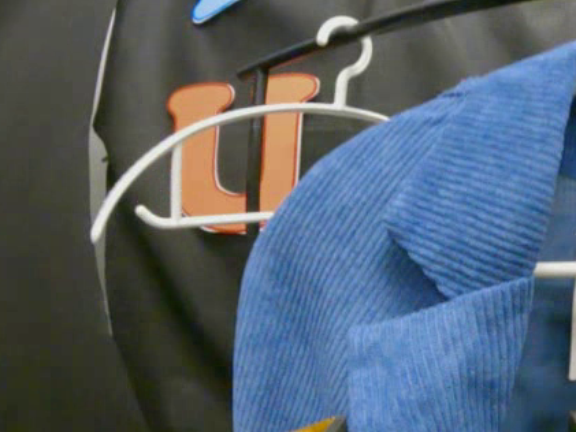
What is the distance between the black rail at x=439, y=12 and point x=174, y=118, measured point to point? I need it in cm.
approx 60.8 centimetres
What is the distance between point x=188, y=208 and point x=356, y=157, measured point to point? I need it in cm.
approx 61.2 centimetres
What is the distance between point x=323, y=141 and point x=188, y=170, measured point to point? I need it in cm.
approx 25.5 centimetres
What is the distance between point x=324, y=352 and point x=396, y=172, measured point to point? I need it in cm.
approx 8.7 centimetres
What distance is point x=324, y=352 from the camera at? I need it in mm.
About 172 millimetres from the camera.
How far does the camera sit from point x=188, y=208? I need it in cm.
Looks like 75.0 centimetres.
